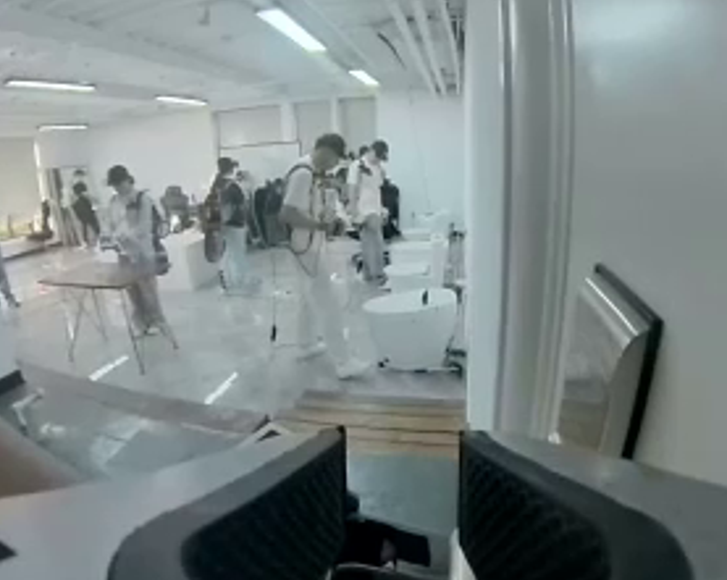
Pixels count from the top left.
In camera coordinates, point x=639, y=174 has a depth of 13.3 centimetres.
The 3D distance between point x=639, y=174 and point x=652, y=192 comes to 1.4 centimetres.
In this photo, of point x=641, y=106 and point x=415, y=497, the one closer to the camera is point x=641, y=106.
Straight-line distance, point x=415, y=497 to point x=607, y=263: 154.7 centimetres.
